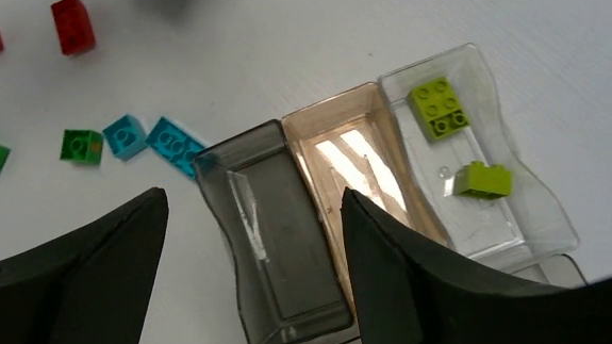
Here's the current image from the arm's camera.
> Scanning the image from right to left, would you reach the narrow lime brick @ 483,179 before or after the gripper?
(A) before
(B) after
(A) before
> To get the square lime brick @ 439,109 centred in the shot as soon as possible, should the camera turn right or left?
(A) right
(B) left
(A) right
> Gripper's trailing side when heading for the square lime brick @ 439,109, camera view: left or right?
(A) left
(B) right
(A) left
